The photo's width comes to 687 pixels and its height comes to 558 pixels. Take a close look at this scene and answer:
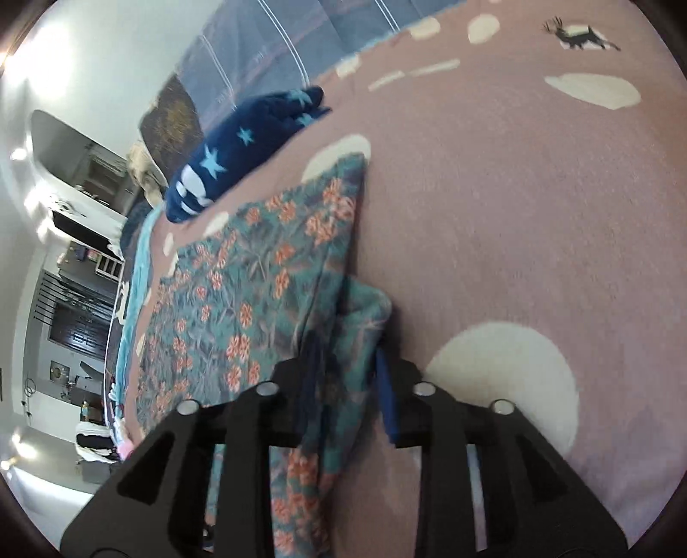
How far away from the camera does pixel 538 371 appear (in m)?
0.06

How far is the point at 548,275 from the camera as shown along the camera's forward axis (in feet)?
0.22

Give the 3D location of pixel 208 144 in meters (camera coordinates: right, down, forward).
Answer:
(-0.211, -0.200, 0.337)

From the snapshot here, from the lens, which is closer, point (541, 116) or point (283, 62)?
point (541, 116)

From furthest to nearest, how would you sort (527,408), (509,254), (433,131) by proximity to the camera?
(433,131), (509,254), (527,408)

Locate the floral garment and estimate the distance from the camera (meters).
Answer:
[258, 278], 0.188 meters

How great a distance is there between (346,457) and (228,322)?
152 millimetres

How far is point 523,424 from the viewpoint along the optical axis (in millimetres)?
52

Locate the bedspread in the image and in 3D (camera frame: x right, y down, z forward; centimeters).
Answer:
(515, 214), at (6.5, -2.2, 8.3)

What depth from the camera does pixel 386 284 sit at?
11.5cm

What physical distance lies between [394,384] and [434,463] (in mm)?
32

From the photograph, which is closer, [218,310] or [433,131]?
[433,131]

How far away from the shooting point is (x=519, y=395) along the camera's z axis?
64 mm

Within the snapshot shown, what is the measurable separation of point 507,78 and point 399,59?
358 mm

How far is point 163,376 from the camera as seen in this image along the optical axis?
27.3 centimetres

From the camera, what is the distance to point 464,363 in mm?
81

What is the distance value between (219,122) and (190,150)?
258 mm

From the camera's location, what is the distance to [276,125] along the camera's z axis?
0.30 meters

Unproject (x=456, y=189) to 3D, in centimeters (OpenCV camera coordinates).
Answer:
(5.0, -3.7, 10.6)
